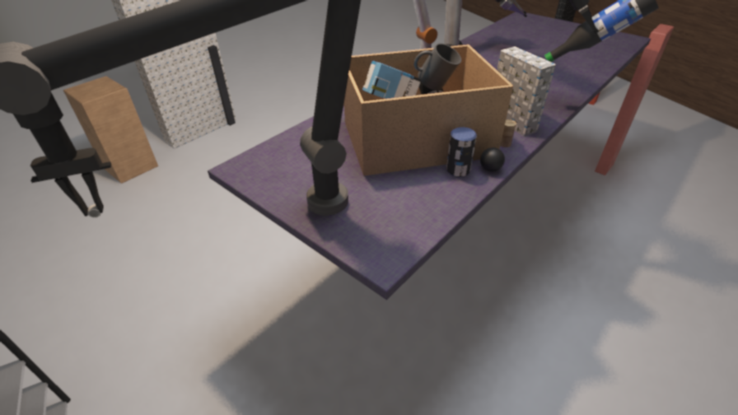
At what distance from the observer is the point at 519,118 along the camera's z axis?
1.319 meters

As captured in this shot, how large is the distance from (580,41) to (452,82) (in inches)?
15.15

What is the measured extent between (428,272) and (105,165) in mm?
1465

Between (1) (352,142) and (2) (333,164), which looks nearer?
(2) (333,164)

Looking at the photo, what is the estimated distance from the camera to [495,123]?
3.829 ft

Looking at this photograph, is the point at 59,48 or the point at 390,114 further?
the point at 390,114

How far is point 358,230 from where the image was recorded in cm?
101.9

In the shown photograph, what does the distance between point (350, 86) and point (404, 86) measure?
0.492 feet

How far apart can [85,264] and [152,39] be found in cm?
177.5

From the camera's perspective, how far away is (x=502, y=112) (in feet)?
3.764

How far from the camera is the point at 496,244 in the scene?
6.873 feet

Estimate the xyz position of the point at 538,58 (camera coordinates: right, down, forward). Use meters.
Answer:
(0.490, -0.431, 1.238)

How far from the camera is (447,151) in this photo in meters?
1.192

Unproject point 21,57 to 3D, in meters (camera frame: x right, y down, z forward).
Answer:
(-0.502, -0.217, 0.617)

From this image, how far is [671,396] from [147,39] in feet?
6.242

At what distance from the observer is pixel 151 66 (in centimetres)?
245.5

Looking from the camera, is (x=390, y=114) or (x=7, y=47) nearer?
(x=7, y=47)

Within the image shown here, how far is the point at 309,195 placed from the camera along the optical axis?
1067 millimetres

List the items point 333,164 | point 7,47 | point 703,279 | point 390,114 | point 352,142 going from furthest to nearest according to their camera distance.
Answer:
point 703,279, point 352,142, point 390,114, point 333,164, point 7,47

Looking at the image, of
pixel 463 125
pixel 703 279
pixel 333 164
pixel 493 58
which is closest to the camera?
pixel 333 164

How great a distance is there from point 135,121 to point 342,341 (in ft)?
5.691

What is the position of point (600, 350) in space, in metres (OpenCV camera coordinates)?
(0.900, 0.555, 1.659)

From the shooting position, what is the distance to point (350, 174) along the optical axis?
119.2 cm
